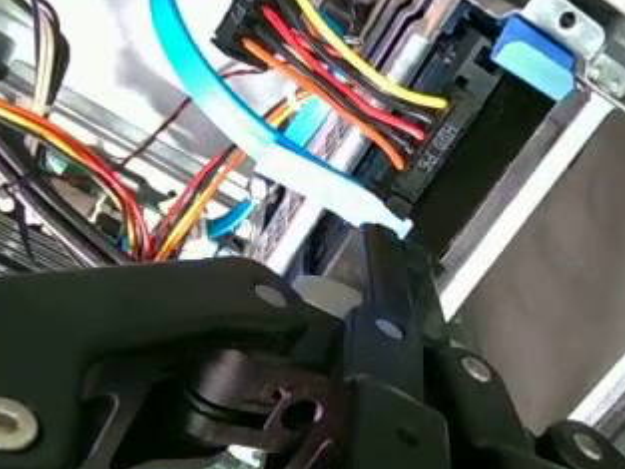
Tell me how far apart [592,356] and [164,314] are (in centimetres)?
16.6

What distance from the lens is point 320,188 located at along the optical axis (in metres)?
0.170

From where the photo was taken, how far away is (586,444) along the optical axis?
0.118 metres

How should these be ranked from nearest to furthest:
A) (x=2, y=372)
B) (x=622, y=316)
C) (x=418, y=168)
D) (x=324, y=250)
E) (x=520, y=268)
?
1. (x=2, y=372)
2. (x=418, y=168)
3. (x=324, y=250)
4. (x=622, y=316)
5. (x=520, y=268)

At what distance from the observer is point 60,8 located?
1.037 feet

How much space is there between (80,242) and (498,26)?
0.157 metres

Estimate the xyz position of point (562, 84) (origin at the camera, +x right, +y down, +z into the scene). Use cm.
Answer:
(5.0, -3.0, 16.1)

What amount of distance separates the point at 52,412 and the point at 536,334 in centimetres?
22.3

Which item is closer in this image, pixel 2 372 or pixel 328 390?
pixel 2 372

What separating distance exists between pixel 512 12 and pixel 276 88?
16.9cm

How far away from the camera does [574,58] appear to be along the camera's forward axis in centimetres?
16.3

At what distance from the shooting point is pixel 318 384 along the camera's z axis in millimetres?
113

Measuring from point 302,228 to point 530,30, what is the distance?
6.7cm

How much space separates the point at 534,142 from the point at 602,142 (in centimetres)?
13.6

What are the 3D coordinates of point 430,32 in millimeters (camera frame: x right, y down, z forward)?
(26, -43, 176)

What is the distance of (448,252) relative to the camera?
18.5cm

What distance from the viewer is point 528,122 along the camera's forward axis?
0.571 feet

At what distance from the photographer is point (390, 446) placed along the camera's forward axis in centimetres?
8.8

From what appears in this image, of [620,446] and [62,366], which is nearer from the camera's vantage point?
[62,366]

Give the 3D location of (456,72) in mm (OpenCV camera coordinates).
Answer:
(31, -34, 172)

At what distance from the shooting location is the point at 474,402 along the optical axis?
11.2cm

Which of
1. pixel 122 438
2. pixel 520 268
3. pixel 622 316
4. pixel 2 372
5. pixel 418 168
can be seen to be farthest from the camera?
pixel 520 268

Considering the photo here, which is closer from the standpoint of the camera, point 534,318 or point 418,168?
point 418,168
